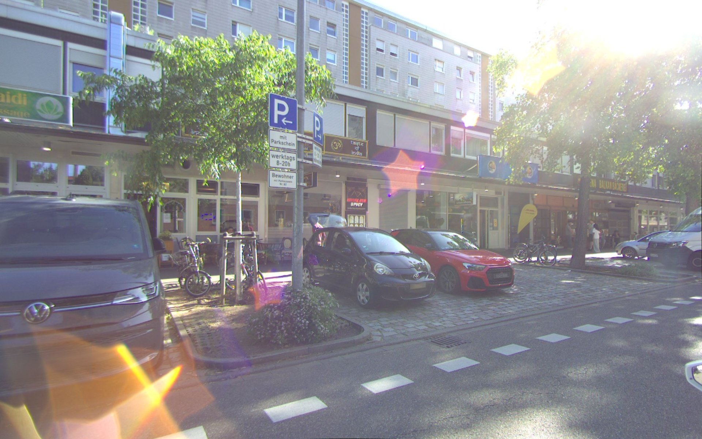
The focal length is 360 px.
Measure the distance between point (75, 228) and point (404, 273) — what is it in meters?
5.95

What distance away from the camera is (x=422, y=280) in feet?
22.2

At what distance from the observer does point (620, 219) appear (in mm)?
29968

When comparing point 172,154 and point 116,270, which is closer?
point 116,270

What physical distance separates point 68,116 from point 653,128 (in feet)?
74.3

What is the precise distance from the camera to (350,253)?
23.5 feet

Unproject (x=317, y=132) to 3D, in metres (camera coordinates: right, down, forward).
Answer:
(-0.56, -1.30, 5.46)

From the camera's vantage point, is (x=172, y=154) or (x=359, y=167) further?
(x=359, y=167)

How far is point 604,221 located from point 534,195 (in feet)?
29.1

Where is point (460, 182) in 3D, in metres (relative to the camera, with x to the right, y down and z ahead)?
(5.38, -1.94, 18.23)

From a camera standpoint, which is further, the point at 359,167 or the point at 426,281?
the point at 359,167

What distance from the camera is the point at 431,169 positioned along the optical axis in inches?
719

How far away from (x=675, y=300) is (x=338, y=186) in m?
11.4

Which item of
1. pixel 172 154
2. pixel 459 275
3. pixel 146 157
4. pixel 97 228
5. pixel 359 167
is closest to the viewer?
pixel 97 228

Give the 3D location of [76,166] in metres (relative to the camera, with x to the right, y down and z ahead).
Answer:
(-8.28, -1.59, 10.77)

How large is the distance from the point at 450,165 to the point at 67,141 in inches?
625

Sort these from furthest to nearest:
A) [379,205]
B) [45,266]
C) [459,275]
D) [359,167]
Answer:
[379,205]
[359,167]
[459,275]
[45,266]

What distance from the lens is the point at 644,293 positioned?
8381 mm

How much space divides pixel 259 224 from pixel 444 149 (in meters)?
10.5

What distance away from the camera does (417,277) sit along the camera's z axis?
22.1 ft

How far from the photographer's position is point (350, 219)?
15625mm

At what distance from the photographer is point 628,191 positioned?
98.1ft

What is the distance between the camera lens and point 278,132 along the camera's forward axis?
464cm
